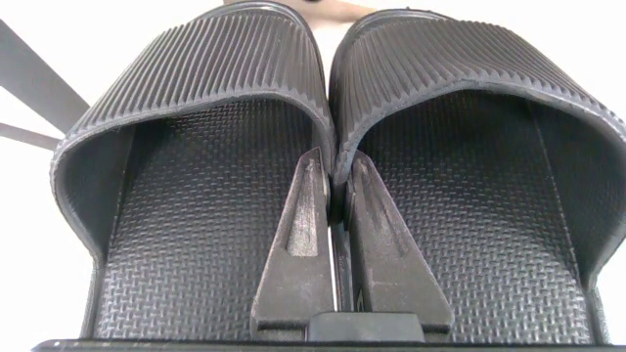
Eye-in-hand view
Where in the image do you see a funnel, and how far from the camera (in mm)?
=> I don't see a funnel.
How far do you reckon point [556, 274] is from the black slippers at [215, 166]? No need to be exact.
=> 135 millimeters
